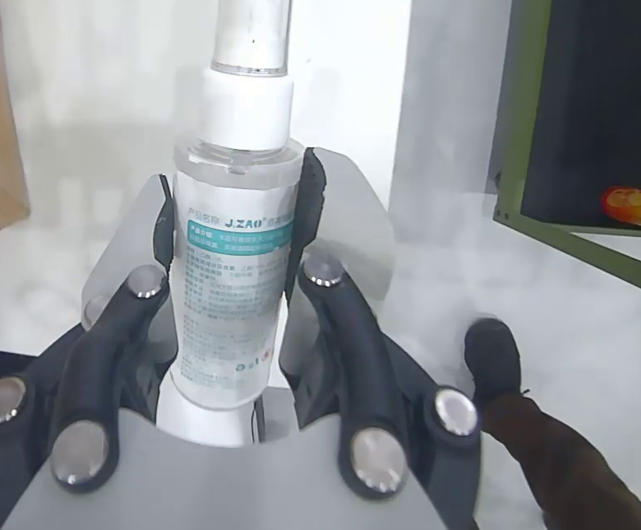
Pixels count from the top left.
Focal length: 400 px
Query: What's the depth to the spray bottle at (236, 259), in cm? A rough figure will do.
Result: Around 11 cm.
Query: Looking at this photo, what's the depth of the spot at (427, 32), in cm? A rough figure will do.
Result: Somewhere near 75 cm.
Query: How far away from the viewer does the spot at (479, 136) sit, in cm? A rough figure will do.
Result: Depth: 83 cm.
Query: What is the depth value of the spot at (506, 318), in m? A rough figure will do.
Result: 0.97 m from the camera.
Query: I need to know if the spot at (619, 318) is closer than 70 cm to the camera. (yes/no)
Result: No.
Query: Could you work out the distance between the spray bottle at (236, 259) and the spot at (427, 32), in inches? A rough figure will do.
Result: Best guess: 32 in.
